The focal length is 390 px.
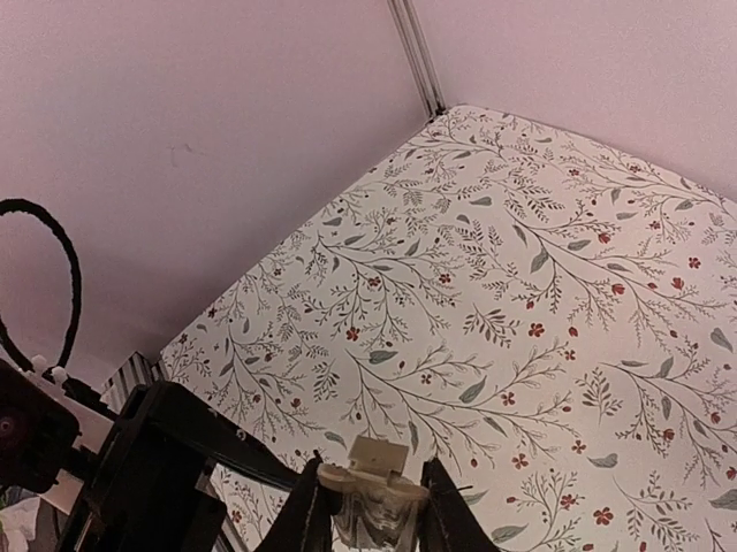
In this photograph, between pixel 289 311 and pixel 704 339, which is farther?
pixel 289 311

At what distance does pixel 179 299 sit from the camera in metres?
0.601

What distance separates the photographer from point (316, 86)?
23.22 inches

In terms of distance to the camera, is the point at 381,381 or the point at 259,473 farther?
the point at 381,381

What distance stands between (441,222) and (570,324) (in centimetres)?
22.4

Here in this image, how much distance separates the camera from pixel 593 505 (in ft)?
0.834

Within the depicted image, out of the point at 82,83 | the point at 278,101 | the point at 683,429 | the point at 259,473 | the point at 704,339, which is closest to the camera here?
the point at 259,473

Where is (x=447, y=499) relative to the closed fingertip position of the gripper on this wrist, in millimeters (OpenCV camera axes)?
(14, -7, -25)

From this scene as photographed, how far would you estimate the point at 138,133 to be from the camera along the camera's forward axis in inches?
17.69

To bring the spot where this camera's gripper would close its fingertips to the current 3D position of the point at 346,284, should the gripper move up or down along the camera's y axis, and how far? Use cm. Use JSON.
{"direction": "up", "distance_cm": 3.8}

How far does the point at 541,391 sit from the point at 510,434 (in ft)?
0.165

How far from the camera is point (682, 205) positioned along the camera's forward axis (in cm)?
38.9

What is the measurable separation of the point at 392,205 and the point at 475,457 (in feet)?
1.232

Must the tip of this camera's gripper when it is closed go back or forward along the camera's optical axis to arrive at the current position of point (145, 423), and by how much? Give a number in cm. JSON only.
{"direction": "forward", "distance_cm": 4.3}

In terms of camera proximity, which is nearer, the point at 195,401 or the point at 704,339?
the point at 195,401

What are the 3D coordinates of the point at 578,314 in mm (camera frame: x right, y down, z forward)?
(216, 43, 368)

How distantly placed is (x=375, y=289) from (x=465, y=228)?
14.1 cm

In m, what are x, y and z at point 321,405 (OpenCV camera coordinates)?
(-0.053, 0.144, 0.412)

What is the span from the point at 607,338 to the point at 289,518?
0.374 meters

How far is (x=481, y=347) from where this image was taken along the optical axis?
388 millimetres

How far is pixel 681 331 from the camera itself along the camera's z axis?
12.14 inches

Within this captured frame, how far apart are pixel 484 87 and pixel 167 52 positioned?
0.518 meters

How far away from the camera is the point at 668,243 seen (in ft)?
1.212

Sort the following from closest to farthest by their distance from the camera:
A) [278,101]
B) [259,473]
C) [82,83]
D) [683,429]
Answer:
[259,473] < [683,429] < [82,83] < [278,101]

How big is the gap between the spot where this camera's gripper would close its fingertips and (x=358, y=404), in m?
0.317

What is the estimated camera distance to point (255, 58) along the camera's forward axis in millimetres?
504

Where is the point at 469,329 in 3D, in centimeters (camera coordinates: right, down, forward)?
(10.5, 6.0, 40.7)
